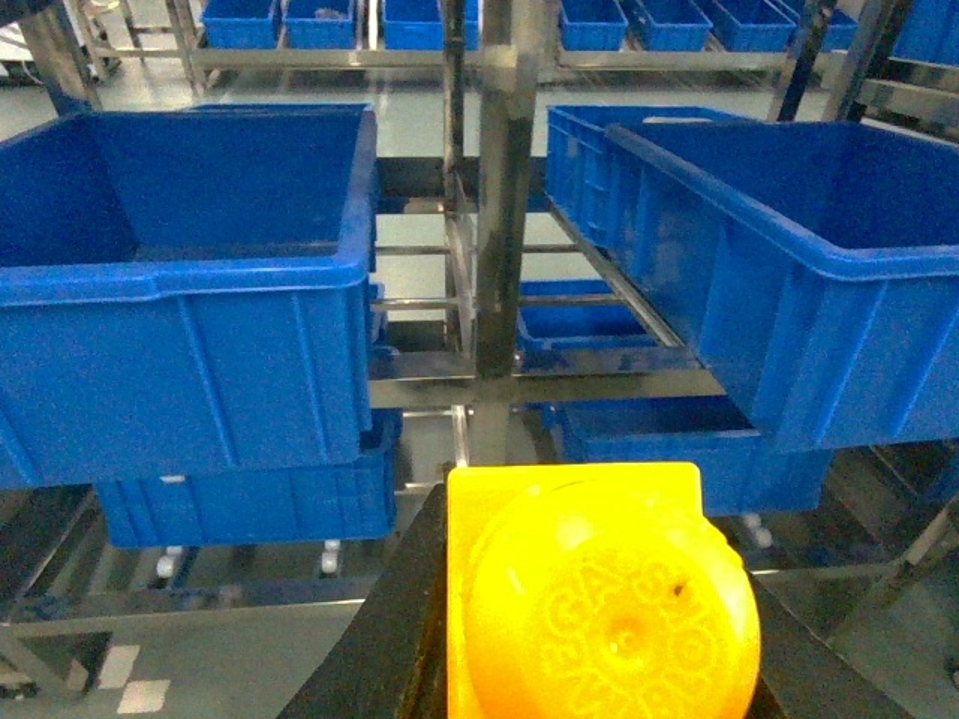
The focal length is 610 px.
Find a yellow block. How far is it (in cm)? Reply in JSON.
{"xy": [600, 601], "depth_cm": 6.2}
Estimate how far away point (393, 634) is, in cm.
6.7
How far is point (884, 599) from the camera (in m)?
1.121
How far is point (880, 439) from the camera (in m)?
0.487
